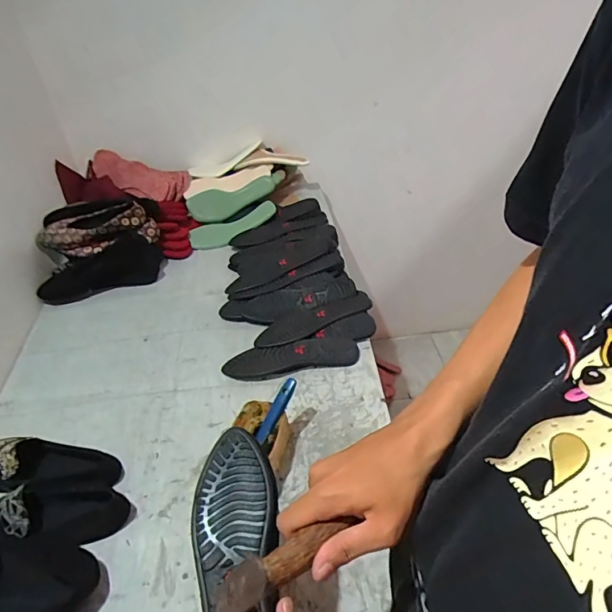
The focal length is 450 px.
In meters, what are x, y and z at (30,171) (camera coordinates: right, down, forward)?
(-0.651, -0.318, 1.056)

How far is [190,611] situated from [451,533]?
40.6cm

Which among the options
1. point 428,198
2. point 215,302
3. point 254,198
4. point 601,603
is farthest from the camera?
point 428,198

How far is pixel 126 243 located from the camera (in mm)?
1009

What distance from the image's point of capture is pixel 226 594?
294mm

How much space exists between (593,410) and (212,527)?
34.6cm

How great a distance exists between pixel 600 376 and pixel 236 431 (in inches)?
14.44

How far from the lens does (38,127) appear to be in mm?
1039

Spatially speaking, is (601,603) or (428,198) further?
(428,198)

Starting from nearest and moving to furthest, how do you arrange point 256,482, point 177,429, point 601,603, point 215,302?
1. point 601,603
2. point 256,482
3. point 177,429
4. point 215,302

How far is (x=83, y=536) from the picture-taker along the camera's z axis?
59.8 cm

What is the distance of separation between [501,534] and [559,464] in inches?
2.58

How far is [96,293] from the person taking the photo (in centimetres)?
99.8

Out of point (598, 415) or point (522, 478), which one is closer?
point (598, 415)

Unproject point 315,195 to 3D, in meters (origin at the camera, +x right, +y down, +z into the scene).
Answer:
(0.025, -0.296, 1.202)

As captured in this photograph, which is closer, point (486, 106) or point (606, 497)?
point (606, 497)

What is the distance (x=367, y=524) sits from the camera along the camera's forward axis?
1.093ft

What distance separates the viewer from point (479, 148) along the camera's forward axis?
51.79 inches

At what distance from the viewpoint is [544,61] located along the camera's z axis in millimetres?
1186

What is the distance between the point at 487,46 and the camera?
43.75 inches

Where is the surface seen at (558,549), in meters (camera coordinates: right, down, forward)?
(0.131, 0.126, 0.231)

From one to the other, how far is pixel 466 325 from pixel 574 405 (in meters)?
1.64

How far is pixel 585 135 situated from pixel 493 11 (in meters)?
1.06
